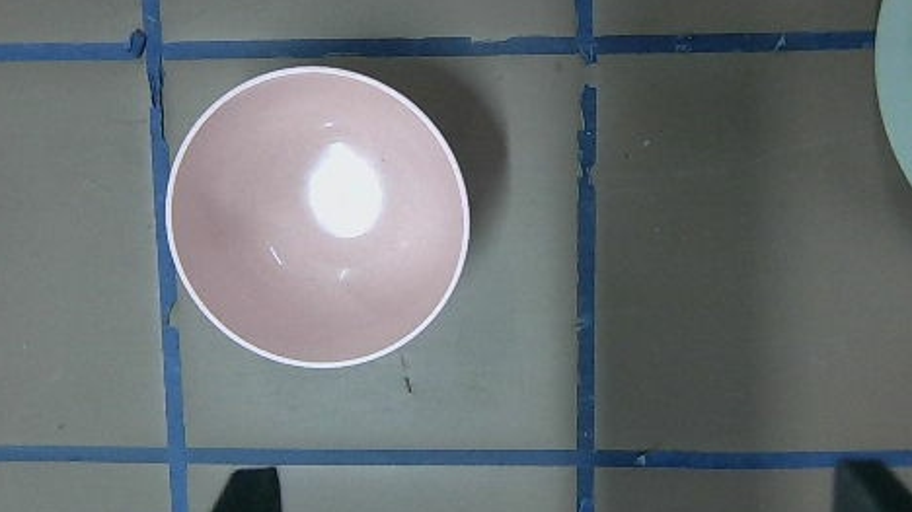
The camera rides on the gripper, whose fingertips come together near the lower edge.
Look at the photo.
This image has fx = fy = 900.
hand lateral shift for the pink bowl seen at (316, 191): left 10.3 centimeters
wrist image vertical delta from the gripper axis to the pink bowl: up 0.6 centimeters
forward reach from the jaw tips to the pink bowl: 34.0 centimeters
